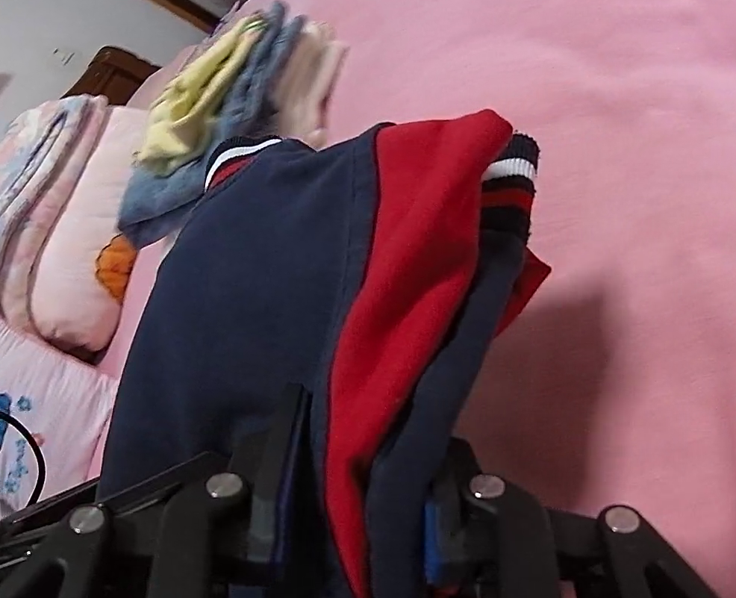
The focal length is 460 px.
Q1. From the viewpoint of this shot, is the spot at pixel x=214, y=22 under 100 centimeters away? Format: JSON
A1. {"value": false}

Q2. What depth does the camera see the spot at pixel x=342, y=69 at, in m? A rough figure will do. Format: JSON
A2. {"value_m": 0.47}

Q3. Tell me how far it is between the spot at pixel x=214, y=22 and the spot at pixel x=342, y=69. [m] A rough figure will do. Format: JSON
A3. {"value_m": 2.21}

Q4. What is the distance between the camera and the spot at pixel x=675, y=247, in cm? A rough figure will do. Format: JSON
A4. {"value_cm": 15}

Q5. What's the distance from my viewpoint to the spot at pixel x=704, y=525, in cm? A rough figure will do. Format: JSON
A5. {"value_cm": 11}

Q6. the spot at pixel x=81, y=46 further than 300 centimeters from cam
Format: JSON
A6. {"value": false}

